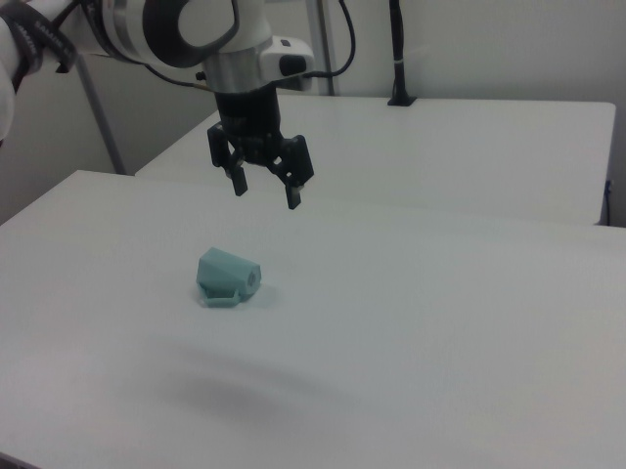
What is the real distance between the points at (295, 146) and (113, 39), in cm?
23.4
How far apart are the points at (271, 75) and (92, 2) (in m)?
0.200
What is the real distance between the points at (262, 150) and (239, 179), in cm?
9.0
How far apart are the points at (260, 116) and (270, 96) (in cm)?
2.7
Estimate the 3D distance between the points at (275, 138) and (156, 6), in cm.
22.4
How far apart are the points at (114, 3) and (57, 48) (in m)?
0.079
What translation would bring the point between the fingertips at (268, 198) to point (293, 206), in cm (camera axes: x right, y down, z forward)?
3.6, 1.2, -3.1
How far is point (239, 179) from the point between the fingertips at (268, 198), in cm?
4.9
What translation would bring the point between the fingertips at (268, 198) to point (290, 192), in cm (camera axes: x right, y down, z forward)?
3.2, -0.5, -4.4
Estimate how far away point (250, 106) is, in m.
0.696
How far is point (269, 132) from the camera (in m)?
0.725
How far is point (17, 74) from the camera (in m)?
0.566
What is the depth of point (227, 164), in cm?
79.9
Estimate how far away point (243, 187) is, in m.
0.829
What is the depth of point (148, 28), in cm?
55.6
